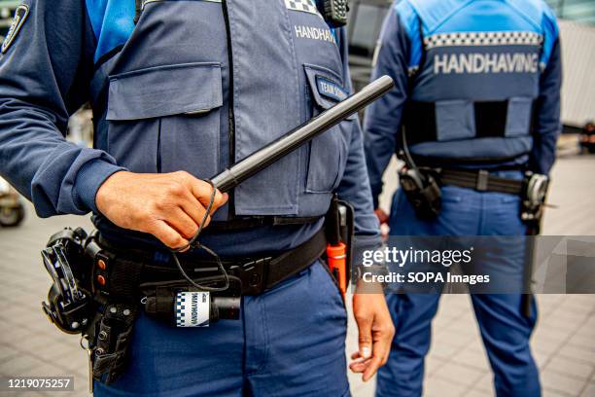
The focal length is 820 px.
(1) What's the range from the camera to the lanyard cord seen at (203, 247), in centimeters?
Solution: Maybe 109.1 cm.
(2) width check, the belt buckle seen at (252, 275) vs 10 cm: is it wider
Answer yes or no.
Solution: no
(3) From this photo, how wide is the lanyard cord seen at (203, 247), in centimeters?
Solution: Roughly 6.3 cm.
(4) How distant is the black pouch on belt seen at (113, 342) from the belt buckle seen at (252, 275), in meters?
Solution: Best guess: 0.213 m.
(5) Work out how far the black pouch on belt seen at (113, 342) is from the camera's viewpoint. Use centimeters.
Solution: It's 113.7 cm away.
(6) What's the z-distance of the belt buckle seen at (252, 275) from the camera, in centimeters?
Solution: 116.7 cm or so.
